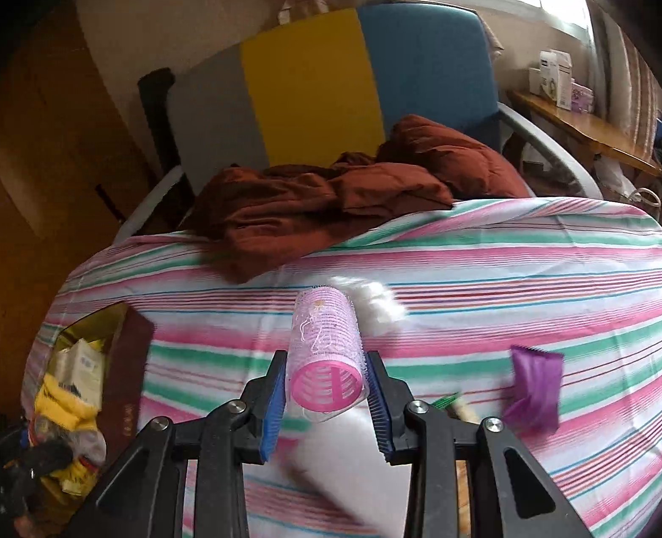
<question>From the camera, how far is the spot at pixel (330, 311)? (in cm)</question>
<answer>Around 12.6 cm</answer>
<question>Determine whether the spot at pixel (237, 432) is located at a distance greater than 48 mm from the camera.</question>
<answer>Yes</answer>
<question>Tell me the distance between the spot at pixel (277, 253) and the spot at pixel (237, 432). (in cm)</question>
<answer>Around 20.4 cm</answer>
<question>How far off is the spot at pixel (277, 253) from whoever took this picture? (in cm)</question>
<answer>Around 25.6 cm</answer>
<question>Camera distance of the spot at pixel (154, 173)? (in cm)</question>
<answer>Around 117.0 cm</answer>
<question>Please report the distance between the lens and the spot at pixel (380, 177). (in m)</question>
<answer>Around 0.274 m</answer>
